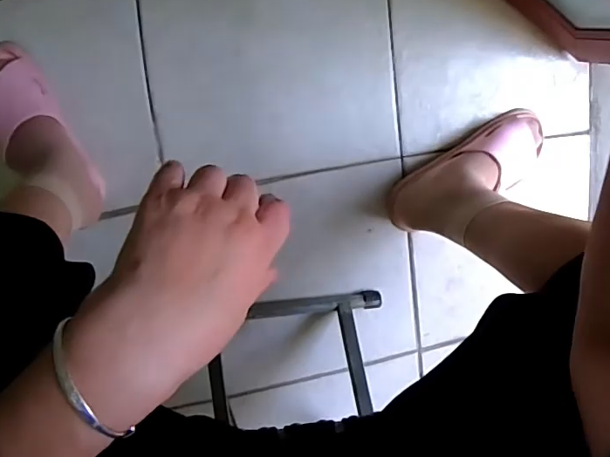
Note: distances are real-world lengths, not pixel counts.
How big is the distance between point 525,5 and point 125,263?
2.147 feet

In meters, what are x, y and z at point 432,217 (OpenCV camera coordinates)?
(0.153, -0.014, 0.632)

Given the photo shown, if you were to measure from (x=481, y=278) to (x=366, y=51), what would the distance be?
0.38 m

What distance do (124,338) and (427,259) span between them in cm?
61.7

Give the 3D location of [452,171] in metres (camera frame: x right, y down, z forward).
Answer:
(0.187, -0.074, 0.668)

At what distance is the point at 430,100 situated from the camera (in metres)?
0.69

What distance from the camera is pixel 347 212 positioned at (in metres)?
0.74

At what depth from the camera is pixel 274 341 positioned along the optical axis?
2.460ft

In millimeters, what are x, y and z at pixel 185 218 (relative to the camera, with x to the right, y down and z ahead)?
(-60, -5, 264)

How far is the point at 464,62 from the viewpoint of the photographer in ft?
2.26

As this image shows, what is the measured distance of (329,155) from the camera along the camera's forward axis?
699 mm

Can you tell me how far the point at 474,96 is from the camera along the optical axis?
0.71 metres

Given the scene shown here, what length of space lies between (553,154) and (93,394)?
70.1 centimetres

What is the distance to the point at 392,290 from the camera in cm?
77.5

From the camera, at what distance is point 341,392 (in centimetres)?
80.7

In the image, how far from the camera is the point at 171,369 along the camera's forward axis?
0.22 metres
